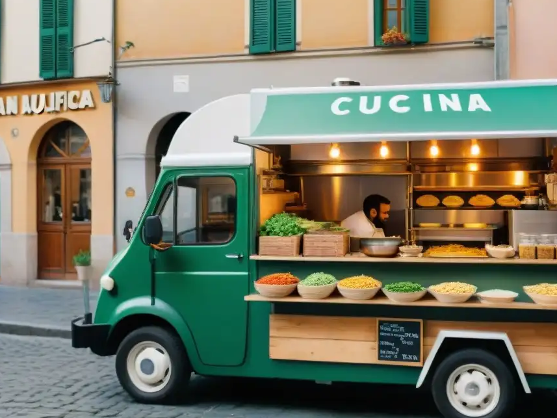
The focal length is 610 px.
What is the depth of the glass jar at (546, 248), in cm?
530.9
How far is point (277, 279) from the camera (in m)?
5.656
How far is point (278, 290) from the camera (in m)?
5.570
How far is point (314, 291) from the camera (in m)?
5.520
